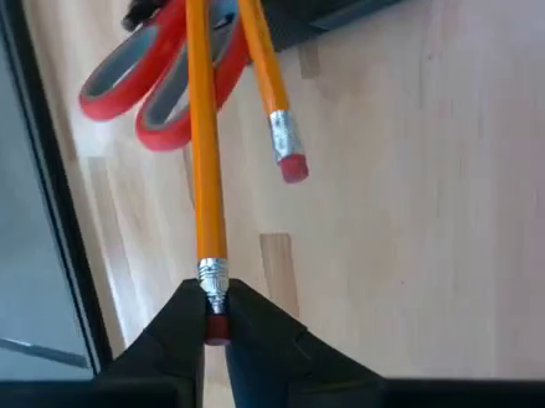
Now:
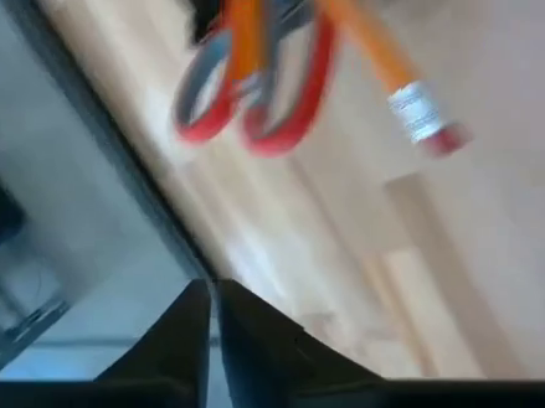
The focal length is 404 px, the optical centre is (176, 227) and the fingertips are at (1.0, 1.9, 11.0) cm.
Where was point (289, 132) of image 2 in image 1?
[181, 130]
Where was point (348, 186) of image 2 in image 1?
[230, 228]
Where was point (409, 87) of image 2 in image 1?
[282, 112]
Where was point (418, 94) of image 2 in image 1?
[285, 121]
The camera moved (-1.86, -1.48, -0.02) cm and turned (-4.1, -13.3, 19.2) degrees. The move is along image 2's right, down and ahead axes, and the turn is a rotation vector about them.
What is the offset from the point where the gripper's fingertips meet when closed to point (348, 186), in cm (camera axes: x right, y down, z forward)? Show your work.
Same point in image 1: (230, 228)
Lens distortion: small
Without the rotation = (230, 228) rotated by (4.1, 13.3, -19.2) degrees = (321, 163)
Parallax in x = 321 - 348 = -27 px
Pixels from centre = 321 - 176 = 145 px
Depth = (focal length * move right - pixels from centre * move ahead) / parallax = (404 * (-1.86) - 145 * (-0.02)) / (-27) = (-751.44 - (-2.9)) / (-27) = -748.54 / (-27) = 27.7 cm
Right of the camera = (x - centre x) * depth / focal length = (348 - 176) * 27.7 / 404 = 11.8 cm
Down from the camera = (y - centre y) * depth / focal length = (186 - 227) * 27.7 / 404 = -2.8 cm
From the fingertips = (right, down, depth) - fingertips = (11.8, -2.8, 27.7) - (1.0, 1.9, 11.0) = (10.8, -4.7, 16.7) cm
Would the fingertips close on that exact spot? no
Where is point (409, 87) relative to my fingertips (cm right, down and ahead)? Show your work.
Same point in image 1: (282, 112)
Lens distortion: small
Without the rotation = (282, 112) rotated by (4.1, 13.3, -19.2) degrees = (337, 21)
Parallax in x = 337 - 409 = -72 px
Pixels from centre = 337 - 176 = 161 px
Depth = (focal length * move right - pixels from centre * move ahead) / parallax = (404 * (-1.86) - 161 * (-0.02)) / (-72) = (-751.44 - (-3.22)) / (-72) = -748.22 / (-72) = 10.4 cm
Right of the camera = (x - centre x) * depth / focal length = (409 - 176) * 10.4 / 404 = 6.0 cm
Down from the camera = (y - centre y) * depth / focal length = (87 - 227) * 10.4 / 404 = -3.6 cm
From the fingertips = (right, down, depth) - fingertips = (6.0, -3.6, 10.4) - (1.0, 1.9, 11.0) = (5.0, -5.5, -0.6) cm
Would the fingertips close on that exact spot? no
